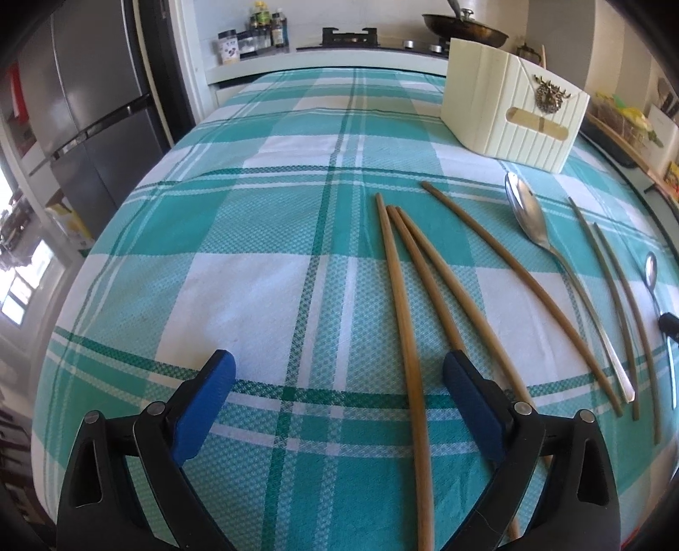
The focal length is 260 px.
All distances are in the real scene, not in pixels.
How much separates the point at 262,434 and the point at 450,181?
22.3 centimetres

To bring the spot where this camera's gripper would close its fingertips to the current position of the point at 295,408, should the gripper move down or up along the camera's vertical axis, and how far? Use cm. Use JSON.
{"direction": "down", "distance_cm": 2.0}

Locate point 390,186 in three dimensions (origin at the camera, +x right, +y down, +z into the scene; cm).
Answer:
(4.1, -7.3, 19.0)

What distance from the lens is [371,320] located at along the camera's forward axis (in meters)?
0.127

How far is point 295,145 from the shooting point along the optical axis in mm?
236

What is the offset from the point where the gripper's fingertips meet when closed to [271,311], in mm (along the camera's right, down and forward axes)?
(-33, -19, 0)

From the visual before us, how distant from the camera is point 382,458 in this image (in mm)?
89

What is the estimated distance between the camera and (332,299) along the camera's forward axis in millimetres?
134

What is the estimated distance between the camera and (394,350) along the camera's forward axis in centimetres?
11.7

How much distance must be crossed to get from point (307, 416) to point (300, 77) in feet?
2.093

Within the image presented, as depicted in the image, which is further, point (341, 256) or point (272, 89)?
point (272, 89)

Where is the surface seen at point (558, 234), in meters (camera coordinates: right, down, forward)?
(0.189, -0.040, 0.163)

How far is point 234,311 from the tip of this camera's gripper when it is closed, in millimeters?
57

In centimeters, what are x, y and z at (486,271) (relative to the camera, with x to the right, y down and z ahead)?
(9.1, -0.5, 14.2)

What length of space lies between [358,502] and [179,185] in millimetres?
278

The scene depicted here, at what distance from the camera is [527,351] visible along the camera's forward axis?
111 millimetres

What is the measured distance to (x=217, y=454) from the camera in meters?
0.088

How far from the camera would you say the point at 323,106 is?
12.29 inches

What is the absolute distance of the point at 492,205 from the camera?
0.181m

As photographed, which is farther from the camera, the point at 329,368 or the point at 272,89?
the point at 272,89

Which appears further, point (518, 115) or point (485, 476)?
point (518, 115)

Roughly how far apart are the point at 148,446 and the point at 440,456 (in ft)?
0.354

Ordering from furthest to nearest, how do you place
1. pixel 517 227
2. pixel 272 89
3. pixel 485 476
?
pixel 272 89 > pixel 517 227 > pixel 485 476

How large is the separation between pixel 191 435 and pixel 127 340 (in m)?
0.098

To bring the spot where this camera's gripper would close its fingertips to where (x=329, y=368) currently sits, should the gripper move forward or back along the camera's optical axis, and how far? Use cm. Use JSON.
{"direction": "back", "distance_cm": 1.8}

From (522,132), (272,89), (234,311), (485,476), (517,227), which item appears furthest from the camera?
(272,89)

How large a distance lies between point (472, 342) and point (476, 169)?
0.180 meters
